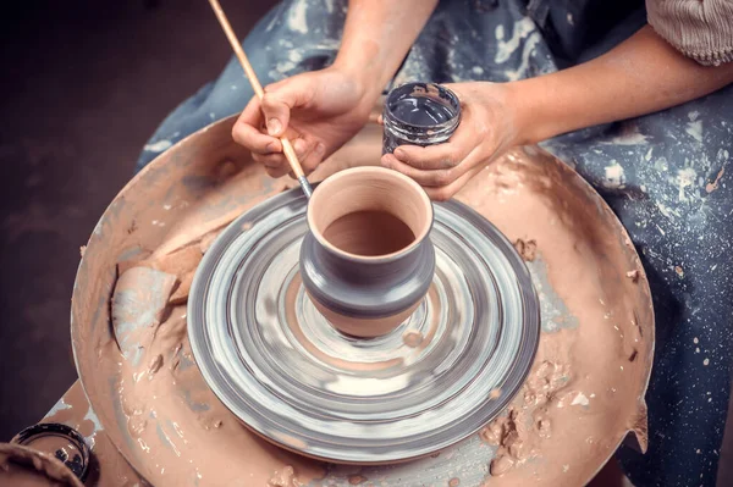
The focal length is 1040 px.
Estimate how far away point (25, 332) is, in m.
1.309
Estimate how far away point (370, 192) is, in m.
0.890
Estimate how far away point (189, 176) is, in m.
1.039
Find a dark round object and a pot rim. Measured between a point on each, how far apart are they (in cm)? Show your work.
Dark round object: at (350, 370), depth ~ 90.0 cm
Pot rim: at (370, 258), depth ~ 82.1 cm
Offset across the image ~ 10.0 cm
Depth offset = 90.0 - 82.1 = 7.9 cm
Distance = sqrt(offset across the image**2 + depth offset**2) = sqrt(10.0**2 + 7.9**2) = 12.7 cm
